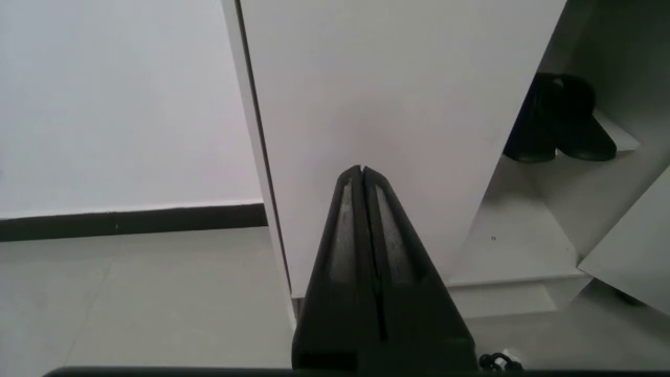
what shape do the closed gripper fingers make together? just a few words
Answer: a tapered, pointed wedge
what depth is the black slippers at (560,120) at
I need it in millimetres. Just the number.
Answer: 423
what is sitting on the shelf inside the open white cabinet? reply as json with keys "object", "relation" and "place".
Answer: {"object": "black slippers", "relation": "on", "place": "shelf inside the white cabinet"}
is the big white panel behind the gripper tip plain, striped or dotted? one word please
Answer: plain
